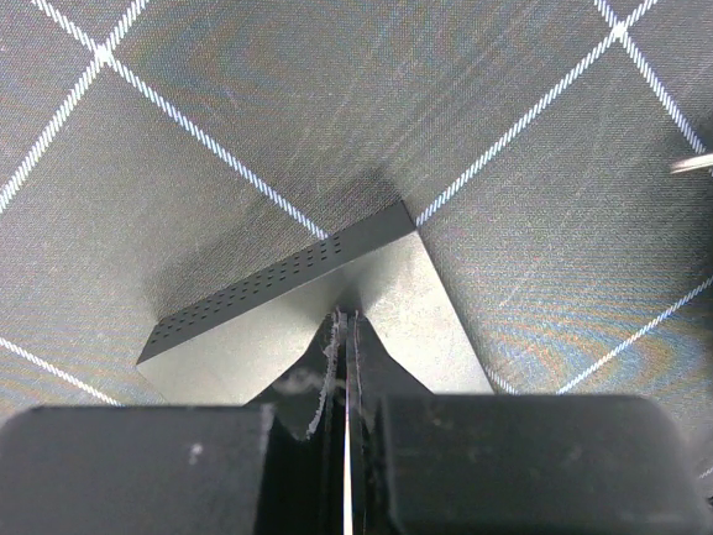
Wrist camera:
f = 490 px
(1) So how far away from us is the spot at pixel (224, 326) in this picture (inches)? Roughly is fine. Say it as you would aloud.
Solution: Six inches
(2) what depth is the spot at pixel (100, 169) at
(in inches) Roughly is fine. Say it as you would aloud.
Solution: Six inches
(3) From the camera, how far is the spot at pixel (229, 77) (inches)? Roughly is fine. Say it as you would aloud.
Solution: Five inches
